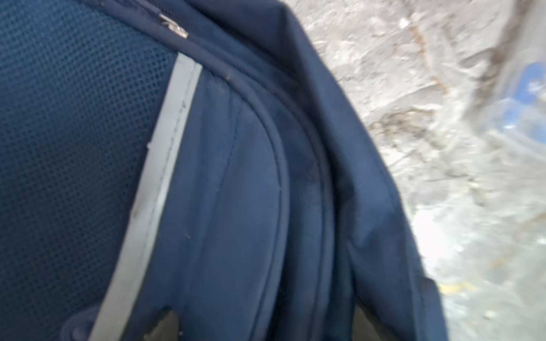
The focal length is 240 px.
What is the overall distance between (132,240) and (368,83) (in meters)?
0.150

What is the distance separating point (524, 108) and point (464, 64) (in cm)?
4.2

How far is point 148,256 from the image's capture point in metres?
0.092

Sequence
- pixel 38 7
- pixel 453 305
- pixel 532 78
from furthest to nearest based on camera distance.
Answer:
pixel 532 78 > pixel 453 305 > pixel 38 7

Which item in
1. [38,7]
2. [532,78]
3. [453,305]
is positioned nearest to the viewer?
[38,7]

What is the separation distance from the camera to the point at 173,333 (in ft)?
0.259

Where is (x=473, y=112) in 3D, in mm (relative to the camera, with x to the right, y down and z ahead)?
(120, -32, 152)

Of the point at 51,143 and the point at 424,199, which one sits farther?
the point at 424,199

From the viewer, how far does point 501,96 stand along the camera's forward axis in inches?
6.05

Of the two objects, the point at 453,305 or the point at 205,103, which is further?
the point at 453,305

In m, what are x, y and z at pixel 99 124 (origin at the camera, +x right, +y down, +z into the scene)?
(-0.070, -0.017, 0.097)

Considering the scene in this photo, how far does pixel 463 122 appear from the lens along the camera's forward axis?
0.496 ft

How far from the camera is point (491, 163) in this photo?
148 millimetres

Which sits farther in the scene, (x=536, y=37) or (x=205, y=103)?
(x=536, y=37)

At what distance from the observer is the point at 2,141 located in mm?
87

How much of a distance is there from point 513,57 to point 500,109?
0.033m

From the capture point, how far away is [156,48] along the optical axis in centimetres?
10.1

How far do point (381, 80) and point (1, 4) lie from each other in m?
0.177

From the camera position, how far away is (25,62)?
0.089 meters

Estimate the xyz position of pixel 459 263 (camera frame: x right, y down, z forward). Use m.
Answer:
(0.105, 0.049, 0.139)

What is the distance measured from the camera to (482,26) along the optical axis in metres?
0.161
